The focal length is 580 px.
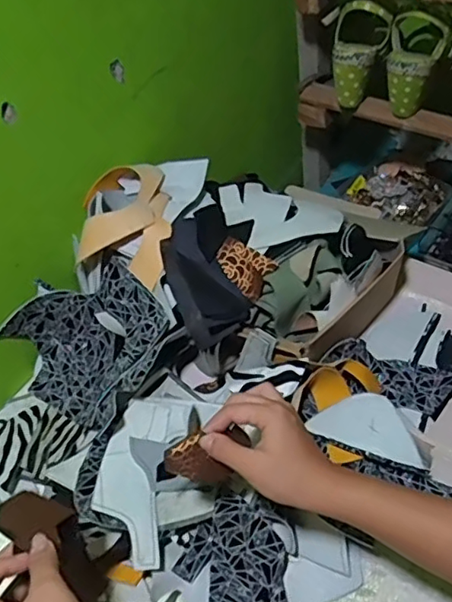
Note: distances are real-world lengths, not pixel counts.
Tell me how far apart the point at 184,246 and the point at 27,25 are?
0.261 metres

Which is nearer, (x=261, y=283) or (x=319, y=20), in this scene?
(x=261, y=283)

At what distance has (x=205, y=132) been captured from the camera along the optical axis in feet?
3.034

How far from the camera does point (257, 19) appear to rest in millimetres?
892

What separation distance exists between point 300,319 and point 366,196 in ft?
1.496

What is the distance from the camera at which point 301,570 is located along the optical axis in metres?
0.570

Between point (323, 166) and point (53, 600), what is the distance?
90.2 centimetres

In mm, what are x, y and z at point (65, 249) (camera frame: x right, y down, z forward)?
(-190, -62, 713)

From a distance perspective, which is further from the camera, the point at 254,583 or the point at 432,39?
the point at 432,39

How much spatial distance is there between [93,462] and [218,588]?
17.8 cm

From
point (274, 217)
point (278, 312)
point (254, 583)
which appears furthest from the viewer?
point (274, 217)

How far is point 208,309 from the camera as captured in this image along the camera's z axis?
0.612 meters

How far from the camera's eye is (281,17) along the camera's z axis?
91.8 cm

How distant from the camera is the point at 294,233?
0.650 m

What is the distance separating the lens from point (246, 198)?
737 mm

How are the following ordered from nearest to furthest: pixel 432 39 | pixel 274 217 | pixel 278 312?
1. pixel 278 312
2. pixel 274 217
3. pixel 432 39

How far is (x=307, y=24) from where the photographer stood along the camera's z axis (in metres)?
0.884

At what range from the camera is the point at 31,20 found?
0.573 metres

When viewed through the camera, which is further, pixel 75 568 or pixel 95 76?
pixel 95 76

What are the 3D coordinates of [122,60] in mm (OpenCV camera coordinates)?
(-120, -284, 688)

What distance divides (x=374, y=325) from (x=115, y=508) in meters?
0.374

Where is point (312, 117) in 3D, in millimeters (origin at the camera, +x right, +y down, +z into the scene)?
(143, -300, 929)

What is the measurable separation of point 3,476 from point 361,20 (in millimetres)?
746
